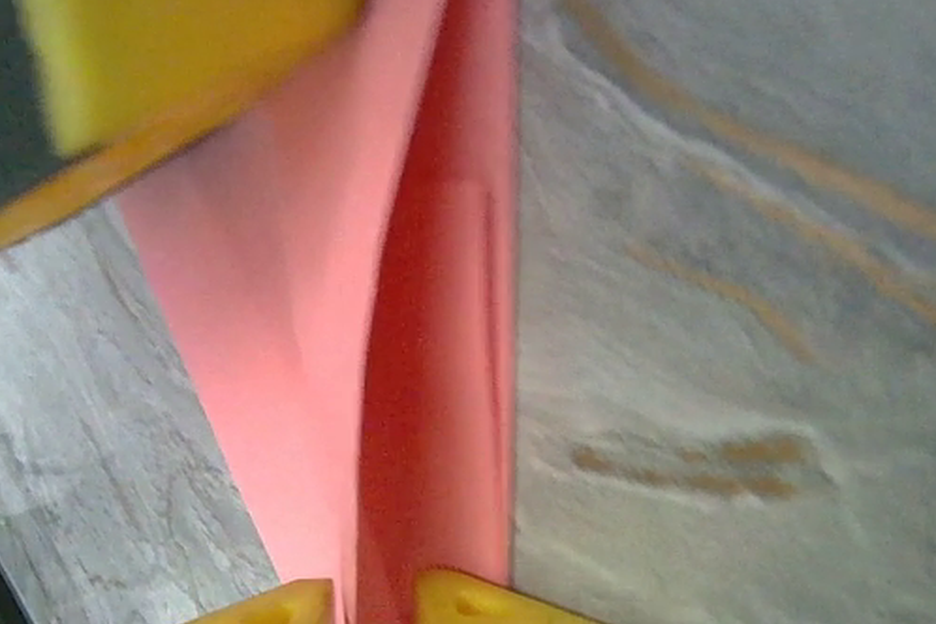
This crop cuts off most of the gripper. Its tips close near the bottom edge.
Prompt: Measure how far the edge-on folded paper at (x=421, y=352) sits above or below the gripper's centerline in the wrist view. Roughly is fine.
Response: Up 32mm.

Prompt: The gripper needs to line up with the edge-on folded paper at (x=421, y=352); what side-to-side move does that take? Roughly is fine.
Response: Right 6mm.

Prompt: Tell me how much farther the gripper must advance to line up with the edge-on folded paper at (x=421, y=352). Roughly is fine.
Response: ~10mm.

